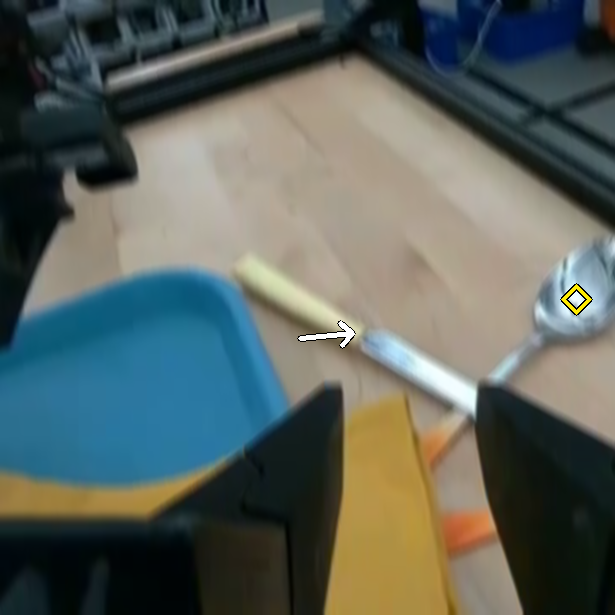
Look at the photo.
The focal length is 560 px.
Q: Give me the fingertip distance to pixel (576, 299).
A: 21.2 cm
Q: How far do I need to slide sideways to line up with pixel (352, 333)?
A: Left by 1.1 cm
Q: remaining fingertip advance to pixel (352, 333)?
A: 18.8 cm
